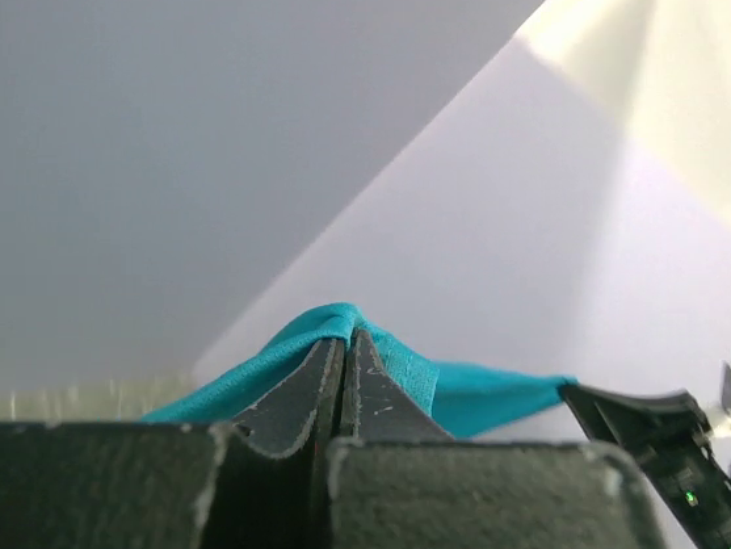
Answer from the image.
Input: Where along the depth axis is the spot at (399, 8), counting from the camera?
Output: 627 millimetres
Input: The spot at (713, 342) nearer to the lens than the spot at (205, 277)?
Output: Yep
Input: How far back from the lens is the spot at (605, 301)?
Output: 760 millimetres
